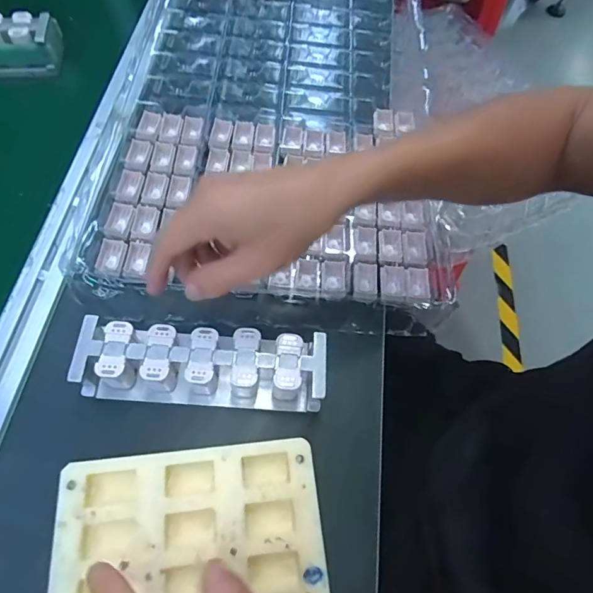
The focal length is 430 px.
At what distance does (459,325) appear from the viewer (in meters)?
1.274

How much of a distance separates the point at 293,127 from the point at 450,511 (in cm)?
41.0

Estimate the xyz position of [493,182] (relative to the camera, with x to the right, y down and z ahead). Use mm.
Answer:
(158, -91, 351)

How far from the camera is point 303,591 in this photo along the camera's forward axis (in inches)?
11.21

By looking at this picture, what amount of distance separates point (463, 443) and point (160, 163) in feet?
1.313

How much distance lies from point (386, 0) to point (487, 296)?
0.893 metres

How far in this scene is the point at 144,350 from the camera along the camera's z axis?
0.327m

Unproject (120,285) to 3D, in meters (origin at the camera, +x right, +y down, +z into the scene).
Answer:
(-0.152, -0.009, 0.370)

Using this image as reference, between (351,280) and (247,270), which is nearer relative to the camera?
(247,270)

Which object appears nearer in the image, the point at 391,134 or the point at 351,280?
the point at 351,280

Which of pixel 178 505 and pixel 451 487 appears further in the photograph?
pixel 451 487

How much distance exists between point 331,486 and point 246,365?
11.6 centimetres

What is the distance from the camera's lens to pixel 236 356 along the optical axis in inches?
13.03

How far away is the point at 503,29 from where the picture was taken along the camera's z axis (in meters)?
2.079

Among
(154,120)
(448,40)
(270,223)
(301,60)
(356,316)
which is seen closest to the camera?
(270,223)

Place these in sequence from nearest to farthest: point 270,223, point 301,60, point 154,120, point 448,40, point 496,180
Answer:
point 270,223 < point 496,180 < point 154,120 < point 301,60 < point 448,40

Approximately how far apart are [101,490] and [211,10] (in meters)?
0.596

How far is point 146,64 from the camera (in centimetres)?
49.3

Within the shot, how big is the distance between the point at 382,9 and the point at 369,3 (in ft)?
0.066

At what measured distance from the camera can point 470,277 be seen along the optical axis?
4.205ft

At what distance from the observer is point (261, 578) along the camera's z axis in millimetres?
288

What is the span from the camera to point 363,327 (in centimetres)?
39.7

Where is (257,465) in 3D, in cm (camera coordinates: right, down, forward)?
(-3.0, 12.9, 32.9)
